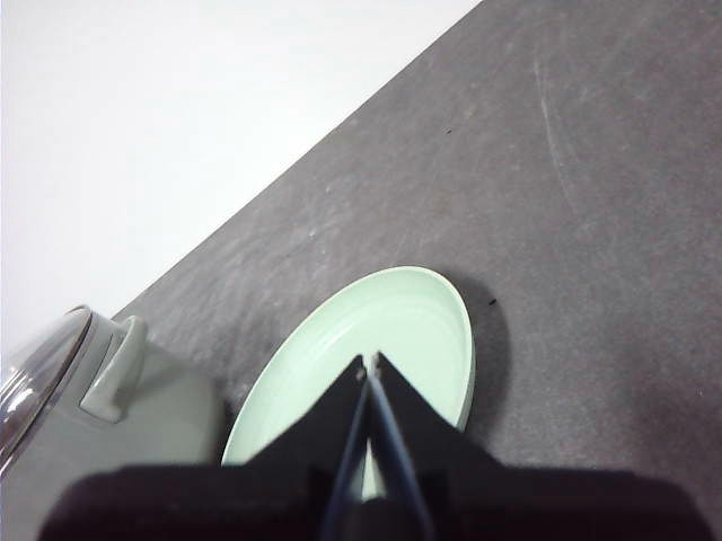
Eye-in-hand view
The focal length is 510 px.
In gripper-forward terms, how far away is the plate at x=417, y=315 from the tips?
179 millimetres in the pointing direction.
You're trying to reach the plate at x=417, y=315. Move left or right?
Right.
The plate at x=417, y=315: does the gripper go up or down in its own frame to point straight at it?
It's down in the gripper's frame.
